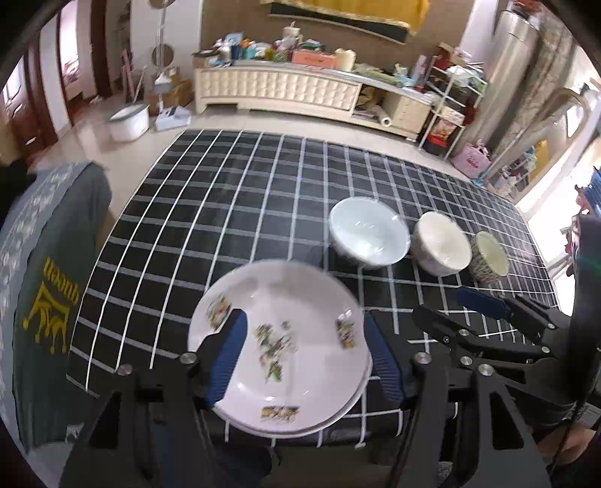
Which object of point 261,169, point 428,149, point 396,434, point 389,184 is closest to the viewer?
point 396,434

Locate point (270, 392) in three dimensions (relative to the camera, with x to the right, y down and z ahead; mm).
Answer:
(-34, 140, 197)

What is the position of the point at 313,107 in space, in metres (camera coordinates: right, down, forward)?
(0.062, -1.013, 1.387)

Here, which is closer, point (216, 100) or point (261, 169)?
point (261, 169)

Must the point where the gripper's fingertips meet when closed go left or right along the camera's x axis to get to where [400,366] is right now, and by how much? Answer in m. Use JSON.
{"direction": "right", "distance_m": 0.035}

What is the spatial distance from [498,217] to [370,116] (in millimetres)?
1360

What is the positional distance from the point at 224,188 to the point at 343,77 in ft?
4.515

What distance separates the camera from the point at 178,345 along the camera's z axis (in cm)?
22.3

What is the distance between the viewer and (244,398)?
0.183 meters

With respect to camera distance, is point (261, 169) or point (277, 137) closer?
point (261, 169)

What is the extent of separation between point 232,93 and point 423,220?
1566mm

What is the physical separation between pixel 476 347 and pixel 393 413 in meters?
0.190

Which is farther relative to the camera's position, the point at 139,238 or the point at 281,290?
the point at 139,238

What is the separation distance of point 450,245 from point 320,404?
331mm

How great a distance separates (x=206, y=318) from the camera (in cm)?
21.4

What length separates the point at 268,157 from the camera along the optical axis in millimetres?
432

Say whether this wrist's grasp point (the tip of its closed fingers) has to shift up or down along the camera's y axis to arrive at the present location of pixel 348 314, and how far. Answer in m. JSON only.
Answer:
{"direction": "down", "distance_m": 0.032}

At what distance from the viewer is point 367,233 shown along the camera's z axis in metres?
0.335

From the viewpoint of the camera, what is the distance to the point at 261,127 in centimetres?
131.3

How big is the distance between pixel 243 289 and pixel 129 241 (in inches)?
8.30

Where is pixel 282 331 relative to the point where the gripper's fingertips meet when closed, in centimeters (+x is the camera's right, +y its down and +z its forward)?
(-2.4, 5.3, 11.2)

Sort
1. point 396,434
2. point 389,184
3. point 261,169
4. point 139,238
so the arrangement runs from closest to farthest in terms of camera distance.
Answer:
point 396,434
point 139,238
point 261,169
point 389,184

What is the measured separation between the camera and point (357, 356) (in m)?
0.212

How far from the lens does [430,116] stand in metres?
1.363

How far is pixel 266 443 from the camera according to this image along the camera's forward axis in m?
0.179

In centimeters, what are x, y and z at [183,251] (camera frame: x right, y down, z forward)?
(-16.8, 0.0, 28.9)

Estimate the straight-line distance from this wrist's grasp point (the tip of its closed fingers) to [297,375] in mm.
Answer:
124
